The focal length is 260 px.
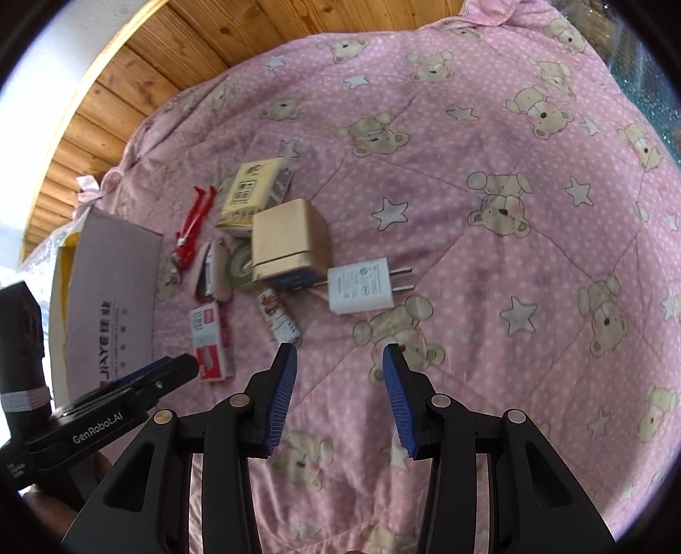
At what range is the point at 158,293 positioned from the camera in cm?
27.9

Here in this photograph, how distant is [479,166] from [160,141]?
48.3cm

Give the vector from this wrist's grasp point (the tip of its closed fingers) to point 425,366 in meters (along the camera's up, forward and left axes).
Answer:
(-0.020, 0.034, -0.059)

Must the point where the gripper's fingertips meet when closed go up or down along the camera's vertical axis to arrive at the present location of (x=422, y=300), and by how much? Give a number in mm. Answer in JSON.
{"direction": "up", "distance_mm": 24}

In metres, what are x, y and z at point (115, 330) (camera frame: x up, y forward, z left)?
(-0.055, 0.216, 0.254)

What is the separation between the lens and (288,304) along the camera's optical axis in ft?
0.681

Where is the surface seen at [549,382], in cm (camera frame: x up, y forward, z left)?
(-7.0, 12.9, -14.9)

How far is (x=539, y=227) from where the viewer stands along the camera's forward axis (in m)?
0.150

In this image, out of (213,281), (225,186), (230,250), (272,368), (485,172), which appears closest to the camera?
(272,368)

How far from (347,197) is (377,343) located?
11.8cm

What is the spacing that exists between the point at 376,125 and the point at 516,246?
162 millimetres

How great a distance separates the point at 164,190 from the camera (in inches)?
12.47

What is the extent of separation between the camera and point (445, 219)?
0.177 m

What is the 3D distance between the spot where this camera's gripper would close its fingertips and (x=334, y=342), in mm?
60

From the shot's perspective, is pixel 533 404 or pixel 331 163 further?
pixel 331 163

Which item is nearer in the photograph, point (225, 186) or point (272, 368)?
point (272, 368)

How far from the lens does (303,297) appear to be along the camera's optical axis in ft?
0.673

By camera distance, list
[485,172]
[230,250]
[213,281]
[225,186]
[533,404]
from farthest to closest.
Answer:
1. [225,186]
2. [230,250]
3. [213,281]
4. [485,172]
5. [533,404]

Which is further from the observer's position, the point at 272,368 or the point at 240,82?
the point at 240,82

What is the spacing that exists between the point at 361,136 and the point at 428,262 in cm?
13.3

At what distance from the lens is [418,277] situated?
0.583 feet

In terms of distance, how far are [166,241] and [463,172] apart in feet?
1.133

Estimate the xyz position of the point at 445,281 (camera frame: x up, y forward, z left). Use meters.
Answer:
(0.001, 0.170, -0.075)

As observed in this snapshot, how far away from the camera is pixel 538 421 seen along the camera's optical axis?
125mm

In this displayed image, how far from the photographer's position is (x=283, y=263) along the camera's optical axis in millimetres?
166

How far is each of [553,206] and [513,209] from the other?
3.9 centimetres

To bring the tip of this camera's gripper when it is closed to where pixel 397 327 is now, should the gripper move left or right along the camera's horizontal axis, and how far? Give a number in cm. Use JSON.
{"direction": "right", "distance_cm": 4.0}
